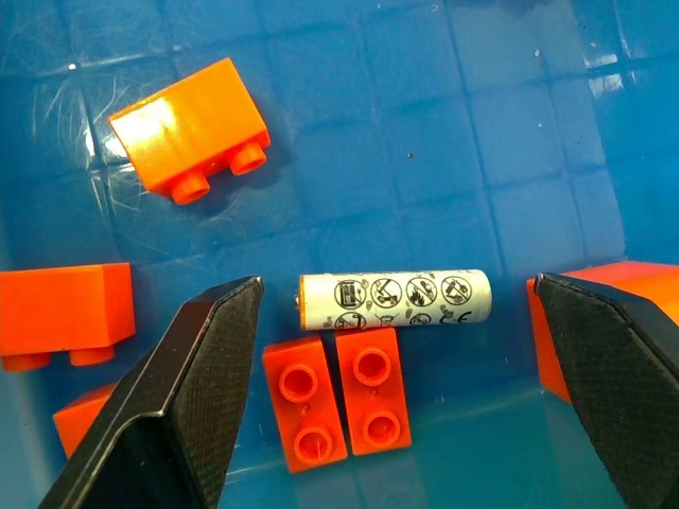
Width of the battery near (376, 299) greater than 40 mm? No.
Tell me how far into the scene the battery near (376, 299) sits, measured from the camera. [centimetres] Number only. 11.1
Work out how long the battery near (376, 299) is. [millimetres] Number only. 54
